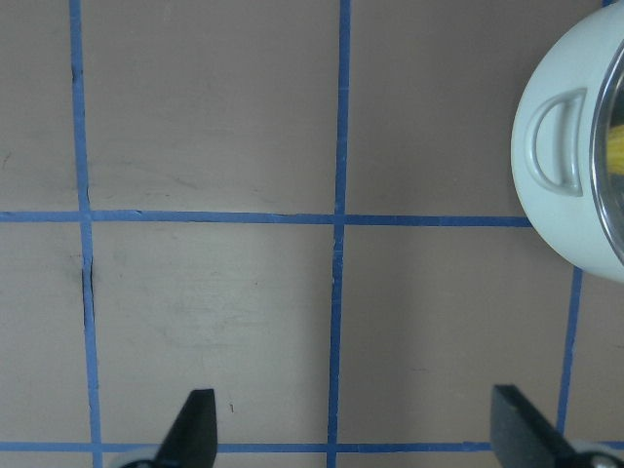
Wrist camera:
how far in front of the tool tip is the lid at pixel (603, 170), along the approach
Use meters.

The along-axis distance from the fingertips to the lid at pixel (603, 170) works out to 0.15 m.

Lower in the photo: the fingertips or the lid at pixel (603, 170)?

In the photo, the fingertips appear lower than the lid at pixel (603, 170).

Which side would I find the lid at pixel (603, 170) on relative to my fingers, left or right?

Compared with the jaws, the lid at pixel (603, 170) is off to the right.

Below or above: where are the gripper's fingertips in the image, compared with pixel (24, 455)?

The gripper's fingertips appear above pixel (24, 455) in the image.

